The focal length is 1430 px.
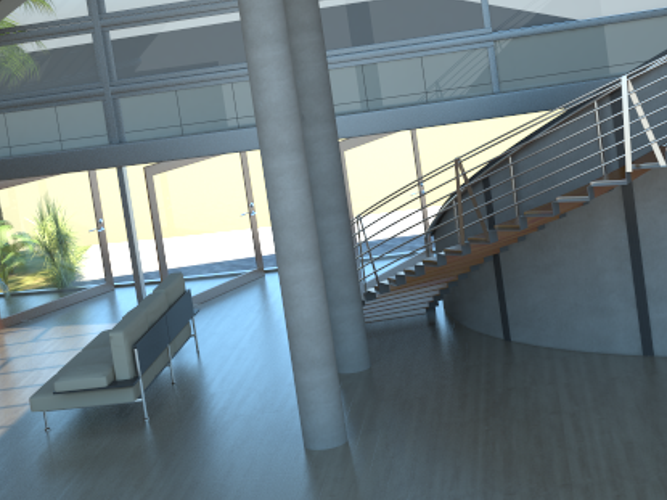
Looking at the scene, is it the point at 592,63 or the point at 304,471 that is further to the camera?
the point at 592,63

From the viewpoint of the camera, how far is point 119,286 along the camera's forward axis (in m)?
21.0

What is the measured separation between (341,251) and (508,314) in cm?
190

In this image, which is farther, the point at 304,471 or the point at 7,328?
the point at 7,328

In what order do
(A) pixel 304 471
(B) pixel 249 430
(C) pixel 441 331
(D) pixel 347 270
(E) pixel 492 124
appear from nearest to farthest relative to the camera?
1. (A) pixel 304 471
2. (B) pixel 249 430
3. (D) pixel 347 270
4. (C) pixel 441 331
5. (E) pixel 492 124

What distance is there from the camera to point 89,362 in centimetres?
1493

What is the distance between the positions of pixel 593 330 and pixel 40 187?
8885 millimetres

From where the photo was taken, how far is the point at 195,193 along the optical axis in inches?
746

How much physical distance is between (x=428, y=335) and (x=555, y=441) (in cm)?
407

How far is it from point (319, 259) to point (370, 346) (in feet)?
11.7

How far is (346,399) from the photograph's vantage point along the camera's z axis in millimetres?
13670

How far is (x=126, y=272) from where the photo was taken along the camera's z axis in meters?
21.9

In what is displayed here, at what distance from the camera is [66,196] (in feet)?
66.0

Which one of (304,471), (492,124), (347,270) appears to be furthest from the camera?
(492,124)

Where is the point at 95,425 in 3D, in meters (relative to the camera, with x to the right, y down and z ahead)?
(-2.32, 1.70, 14.00)

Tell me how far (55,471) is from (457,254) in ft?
13.5

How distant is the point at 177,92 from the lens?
1834cm

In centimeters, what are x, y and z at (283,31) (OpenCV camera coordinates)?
(-41, -182, 1175)

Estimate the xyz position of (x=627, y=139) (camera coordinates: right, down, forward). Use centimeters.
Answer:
(245, -93, 1191)

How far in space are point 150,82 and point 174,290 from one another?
12.2ft

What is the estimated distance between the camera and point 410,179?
19.4m

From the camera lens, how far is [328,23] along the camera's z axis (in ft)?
58.7

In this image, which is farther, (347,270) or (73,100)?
(73,100)
